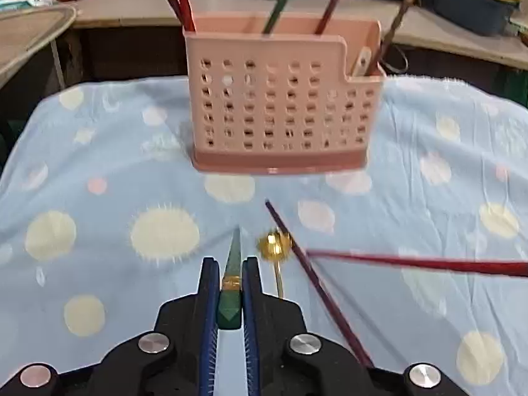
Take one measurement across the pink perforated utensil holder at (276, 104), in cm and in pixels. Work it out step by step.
True span ≈ 17.9 cm
Edge pixels: (189, 93), (381, 92)
Apparent span = √((381 − 189)² + (93 − 92)²) = 192 px
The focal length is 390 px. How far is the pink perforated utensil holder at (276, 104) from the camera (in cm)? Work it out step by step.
Distance = focal length × true span ÷ apparent span = 390 × 17.9 ÷ 192 = 36.4 cm
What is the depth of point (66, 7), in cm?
59.5
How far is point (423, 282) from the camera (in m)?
0.29
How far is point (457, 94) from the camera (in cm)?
46.3
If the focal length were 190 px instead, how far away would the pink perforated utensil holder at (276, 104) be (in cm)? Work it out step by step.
Distance = focal length × true span ÷ apparent span = 190 × 17.9 ÷ 192 = 17.7 cm
